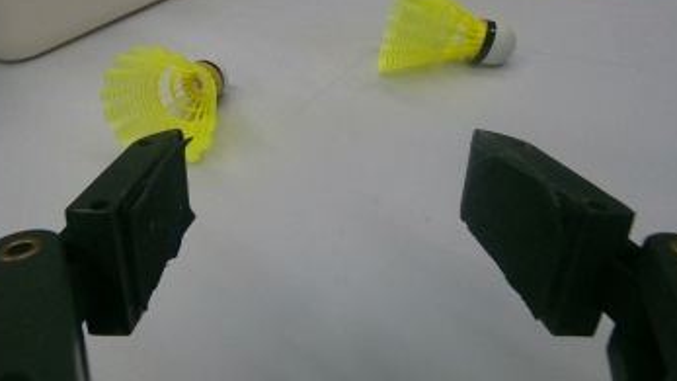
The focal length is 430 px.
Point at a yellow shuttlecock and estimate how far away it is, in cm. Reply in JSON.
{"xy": [162, 88], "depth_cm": 24.4}
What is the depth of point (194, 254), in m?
0.178
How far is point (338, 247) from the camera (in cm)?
17.3
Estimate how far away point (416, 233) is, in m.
0.174
